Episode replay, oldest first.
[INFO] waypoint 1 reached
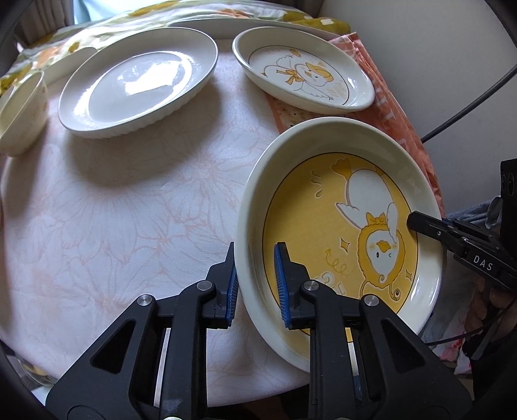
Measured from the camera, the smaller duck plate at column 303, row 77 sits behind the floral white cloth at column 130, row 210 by 0.083 m.
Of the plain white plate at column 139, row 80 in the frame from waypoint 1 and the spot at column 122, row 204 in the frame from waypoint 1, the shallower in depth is the spot at column 122, row 204 in the frame from waypoint 1.
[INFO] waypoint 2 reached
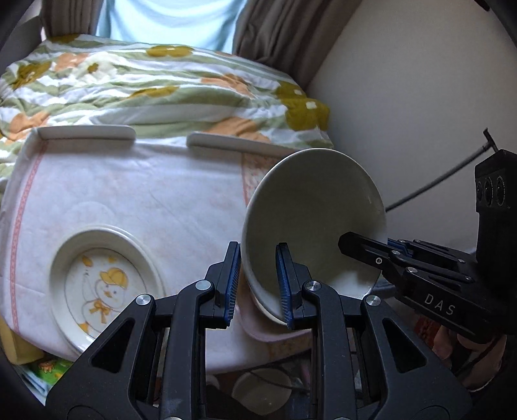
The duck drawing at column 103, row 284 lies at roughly 0.182 m from the camera.
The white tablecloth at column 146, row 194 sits 0.289 m from the camera.
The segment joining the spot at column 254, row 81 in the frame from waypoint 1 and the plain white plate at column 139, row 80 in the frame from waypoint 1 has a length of 0.131 m.
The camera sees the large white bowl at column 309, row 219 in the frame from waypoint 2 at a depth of 0.148 m.
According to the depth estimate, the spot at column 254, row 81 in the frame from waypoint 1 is 0.169 m from the camera.
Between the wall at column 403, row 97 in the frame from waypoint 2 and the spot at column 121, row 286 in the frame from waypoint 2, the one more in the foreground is the spot at column 121, row 286 in the frame from waypoint 2.
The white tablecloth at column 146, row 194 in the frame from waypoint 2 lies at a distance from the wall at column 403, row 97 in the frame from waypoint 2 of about 0.996 m.
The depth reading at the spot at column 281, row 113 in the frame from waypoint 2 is 0.797 m.
